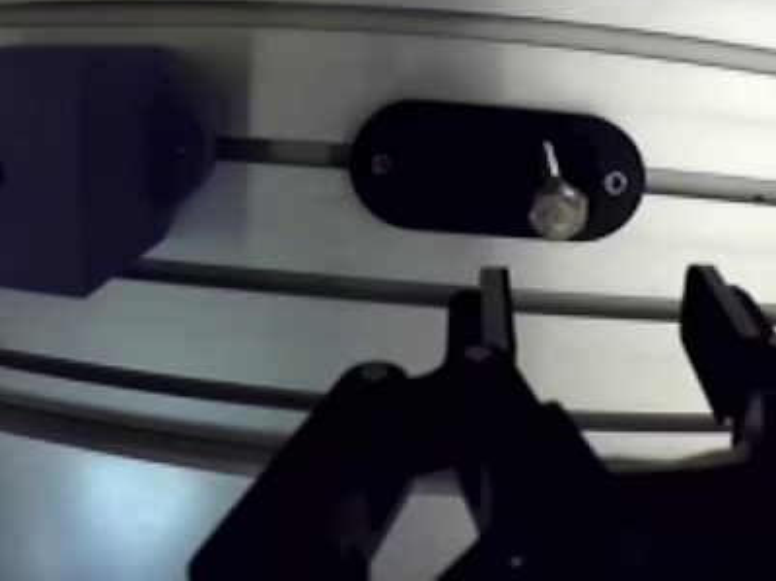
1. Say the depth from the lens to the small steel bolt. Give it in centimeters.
21.7
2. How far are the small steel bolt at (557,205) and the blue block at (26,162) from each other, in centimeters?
16.0
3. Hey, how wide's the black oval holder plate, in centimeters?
4.5
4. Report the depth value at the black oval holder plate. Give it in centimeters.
25.6
